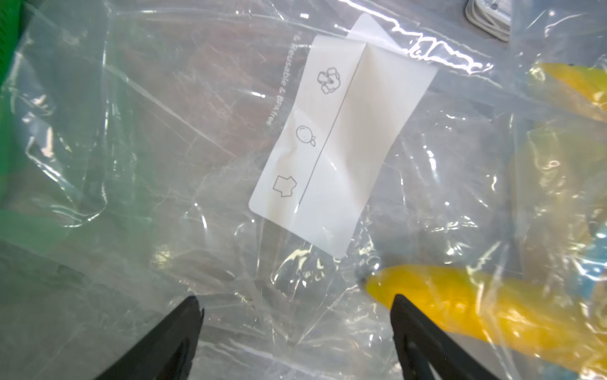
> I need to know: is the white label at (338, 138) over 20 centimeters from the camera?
No
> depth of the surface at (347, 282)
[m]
0.150 meters
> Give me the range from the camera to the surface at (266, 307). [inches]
5.5 inches
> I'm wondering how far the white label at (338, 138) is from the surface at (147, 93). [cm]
15.4 centimeters
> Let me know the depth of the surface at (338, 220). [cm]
15.9 centimeters
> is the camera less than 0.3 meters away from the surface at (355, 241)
Yes
